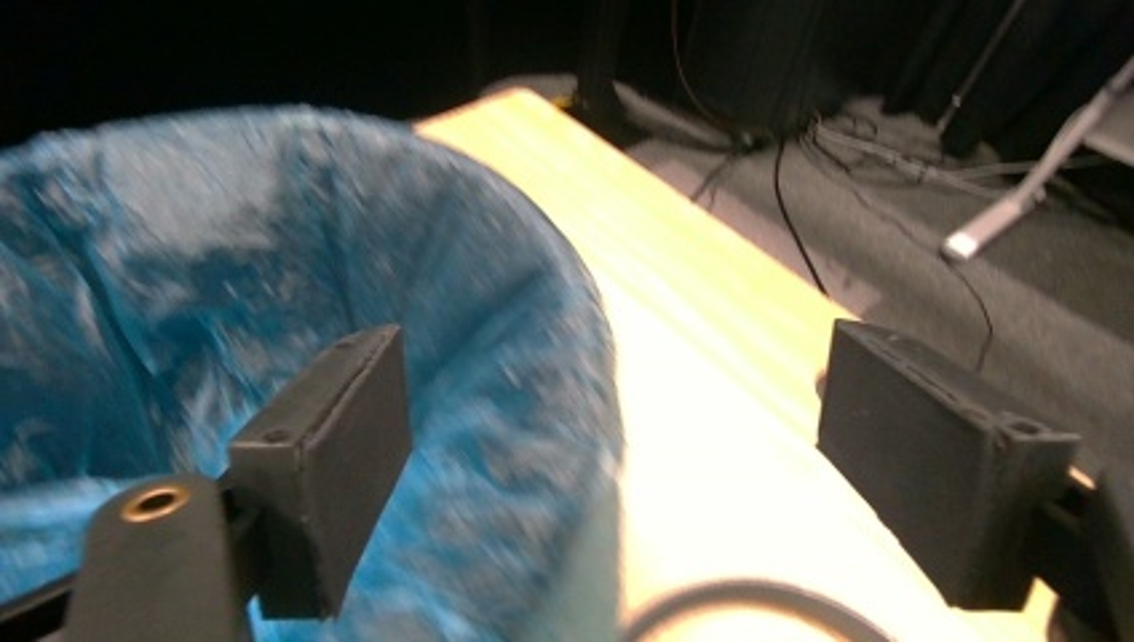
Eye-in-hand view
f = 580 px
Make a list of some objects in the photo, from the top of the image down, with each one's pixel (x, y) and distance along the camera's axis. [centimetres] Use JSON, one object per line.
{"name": "black cable", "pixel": [755, 135], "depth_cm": 179.0}
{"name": "black cable", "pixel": [811, 145], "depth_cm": 190.1}
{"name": "white metal leg", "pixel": [966, 242], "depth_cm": 160.4}
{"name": "trash bin", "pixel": [164, 279], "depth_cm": 22.6}
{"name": "black cable", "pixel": [814, 608], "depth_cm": 38.8}

